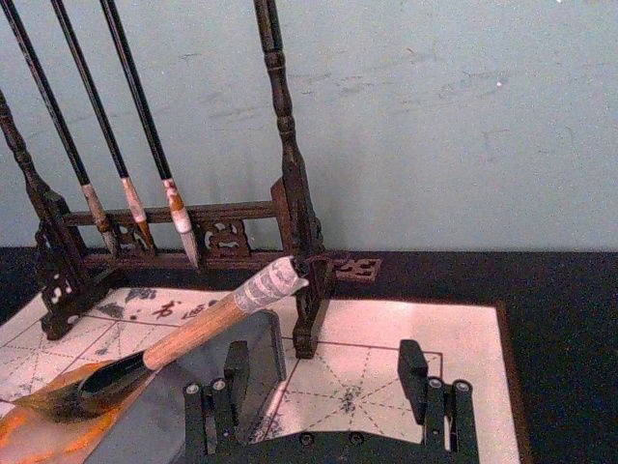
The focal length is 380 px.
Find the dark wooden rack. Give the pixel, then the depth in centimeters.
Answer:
[289,193], 27.3 centimeters

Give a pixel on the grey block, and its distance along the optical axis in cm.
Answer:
(173, 406), 18.7 cm

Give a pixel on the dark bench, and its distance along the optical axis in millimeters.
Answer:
(560, 319), 275 millimeters

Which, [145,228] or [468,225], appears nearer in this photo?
[145,228]

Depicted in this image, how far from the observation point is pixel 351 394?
0.247m

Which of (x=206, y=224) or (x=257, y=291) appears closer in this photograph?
(x=257, y=291)

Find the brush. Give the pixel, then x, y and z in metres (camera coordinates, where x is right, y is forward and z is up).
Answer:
(182,338), at (-0.061, 0.187, -0.052)

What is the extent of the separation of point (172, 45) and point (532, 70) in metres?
0.322

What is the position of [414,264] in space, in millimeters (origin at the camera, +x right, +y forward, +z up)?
(105, 369, -31)

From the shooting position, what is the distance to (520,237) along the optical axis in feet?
1.163

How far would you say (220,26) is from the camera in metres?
0.349

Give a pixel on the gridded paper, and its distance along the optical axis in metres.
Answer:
[387,338], 0.286 metres

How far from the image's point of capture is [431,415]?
12.7 cm

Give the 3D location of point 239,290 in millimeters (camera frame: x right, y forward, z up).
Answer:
(-29, 166, -25)

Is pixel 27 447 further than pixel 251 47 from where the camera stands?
No

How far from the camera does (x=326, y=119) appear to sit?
359mm

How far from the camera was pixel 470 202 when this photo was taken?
0.354m

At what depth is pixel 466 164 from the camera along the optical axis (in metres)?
0.340

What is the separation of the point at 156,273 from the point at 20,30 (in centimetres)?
25.7

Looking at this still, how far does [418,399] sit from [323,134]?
277mm

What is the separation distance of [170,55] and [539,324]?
1.323ft

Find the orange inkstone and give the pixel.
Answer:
(38, 431)

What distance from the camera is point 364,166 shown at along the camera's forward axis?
371 mm
